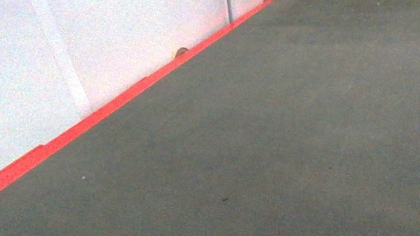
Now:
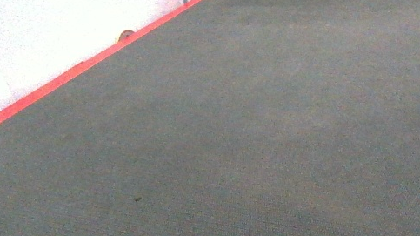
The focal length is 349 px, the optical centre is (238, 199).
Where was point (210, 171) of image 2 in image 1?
[284, 177]
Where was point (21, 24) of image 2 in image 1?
[101, 45]
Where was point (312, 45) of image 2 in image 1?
[360, 65]
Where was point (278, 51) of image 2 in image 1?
[329, 70]
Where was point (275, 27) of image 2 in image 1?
[322, 47]
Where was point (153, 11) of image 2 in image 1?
[204, 30]
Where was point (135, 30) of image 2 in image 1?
[189, 48]
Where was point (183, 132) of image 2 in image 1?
[253, 143]
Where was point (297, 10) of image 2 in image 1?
[341, 30]
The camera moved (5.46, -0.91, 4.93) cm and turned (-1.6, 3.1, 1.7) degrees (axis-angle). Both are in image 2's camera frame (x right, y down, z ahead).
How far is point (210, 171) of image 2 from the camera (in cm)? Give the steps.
Same point in image 1: (284, 177)
Lens distortion: small
Without the rotation = (284, 177) rotated by (1.6, -3.1, -1.7) degrees = (264, 166)
Disparity in x = 264 - 210 = 54 px
Pixels from centre = 264 - 238 = 26 px
Depth = (focal length × move right - pixels from centre × move ahead) / disparity = (349 × 5.46 - 26 × 4.93) / 54 = (1905.54 - 128.18) / 54 = 1777.36 / 54 = 32.9 cm
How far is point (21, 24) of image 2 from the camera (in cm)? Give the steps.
Same point in image 1: (101, 45)
Lens distortion: small
Without the rotation = (101, 45) rotated by (1.6, -3.1, -1.7) degrees = (72, 34)
Disparity in x = 72 - 21 = 51 px
Pixels from centre = 72 - 238 = -166 px
Depth = (focal length × move right - pixels from centre × move ahead) / disparity = (349 × 5.46 - (-166) × 4.93) / 51 = (1905.54 - (-818.38)) / 51 = 2723.92 / 51 = 53.4 cm
